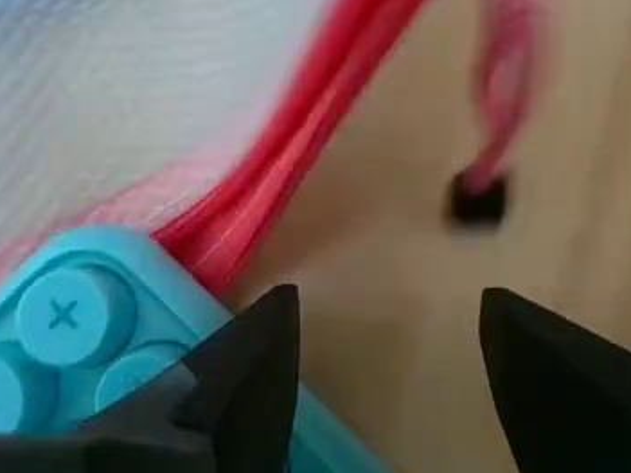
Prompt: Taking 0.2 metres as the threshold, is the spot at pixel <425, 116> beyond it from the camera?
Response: No.

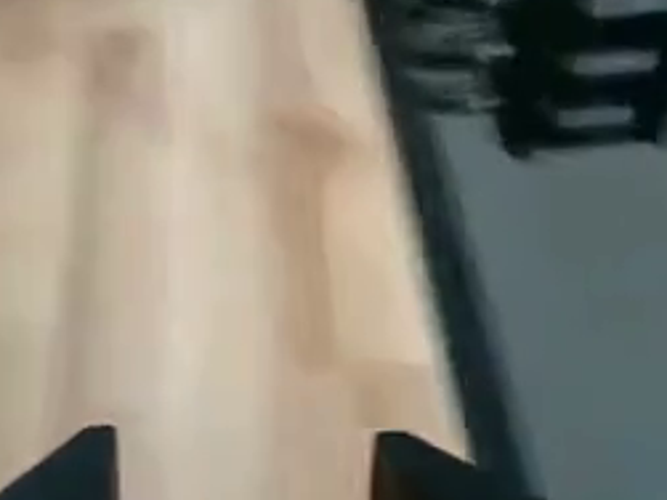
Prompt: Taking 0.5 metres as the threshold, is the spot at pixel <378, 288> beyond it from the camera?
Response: No.

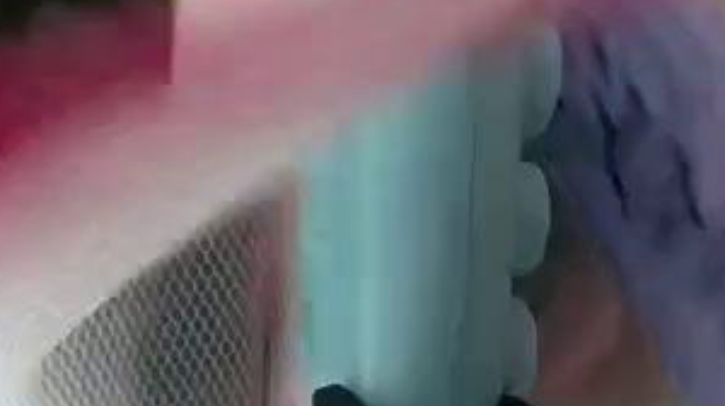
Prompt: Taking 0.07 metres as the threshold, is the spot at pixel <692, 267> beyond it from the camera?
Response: Yes.

